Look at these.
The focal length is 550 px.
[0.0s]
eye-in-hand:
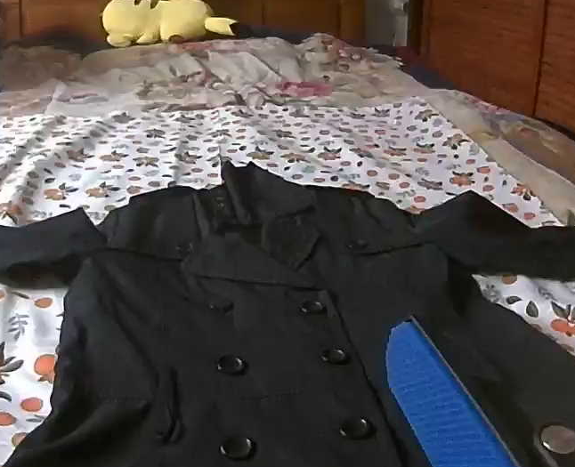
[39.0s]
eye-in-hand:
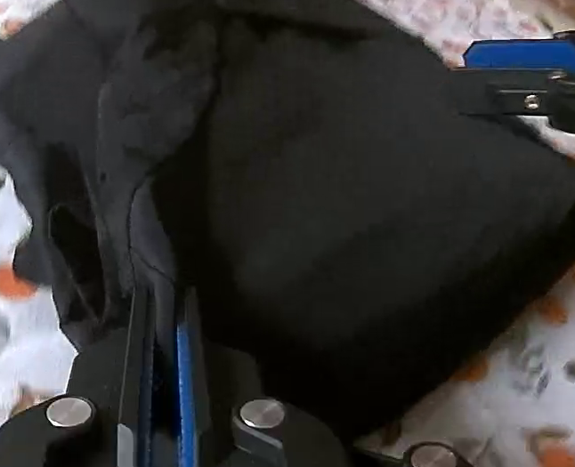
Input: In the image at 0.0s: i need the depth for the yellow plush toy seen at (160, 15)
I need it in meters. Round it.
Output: 1.80 m.
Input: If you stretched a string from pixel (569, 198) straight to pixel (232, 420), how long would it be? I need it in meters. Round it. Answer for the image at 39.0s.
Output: 0.17 m.
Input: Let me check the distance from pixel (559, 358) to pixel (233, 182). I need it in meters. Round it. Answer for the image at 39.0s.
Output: 0.18 m.
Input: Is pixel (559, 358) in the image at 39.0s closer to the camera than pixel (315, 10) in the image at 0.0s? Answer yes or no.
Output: Yes.
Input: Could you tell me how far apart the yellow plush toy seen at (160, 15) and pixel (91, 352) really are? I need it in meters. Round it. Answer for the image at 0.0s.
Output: 1.61 m.
